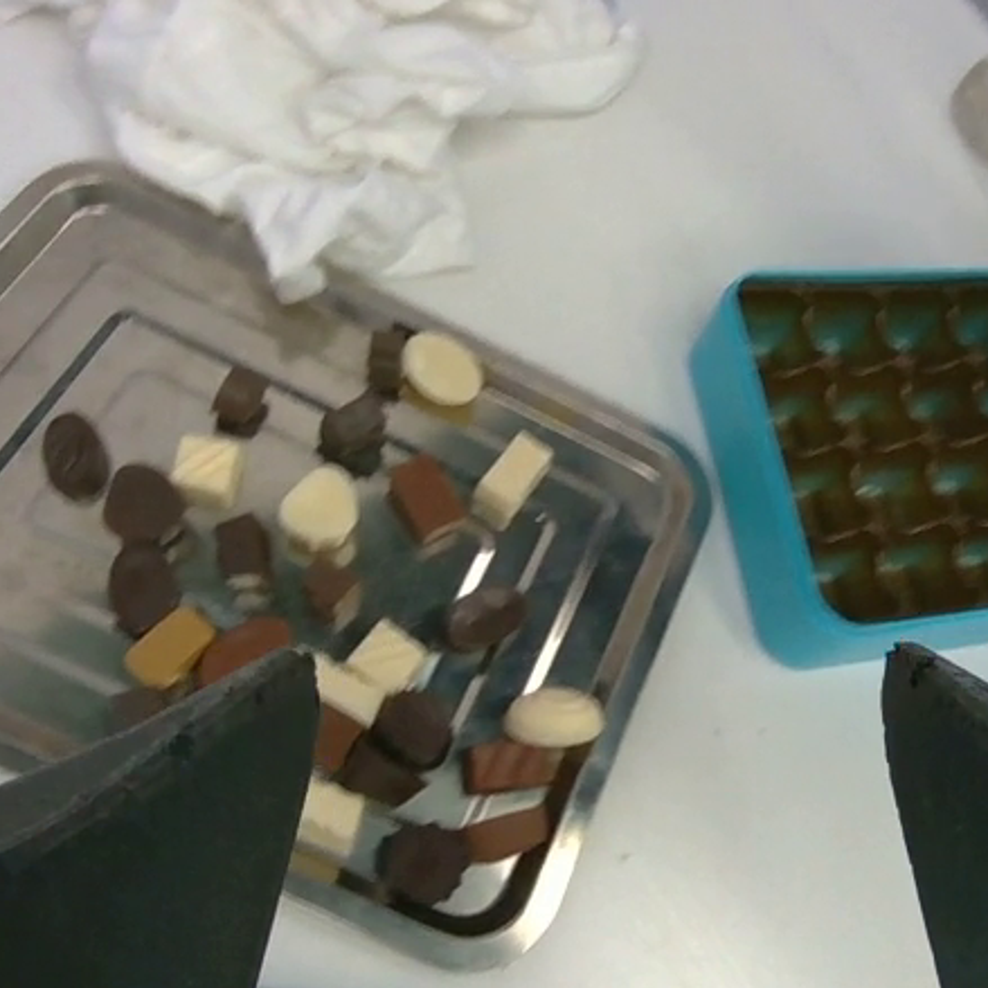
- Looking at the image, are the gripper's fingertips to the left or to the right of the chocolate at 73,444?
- right
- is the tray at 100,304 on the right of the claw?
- nope
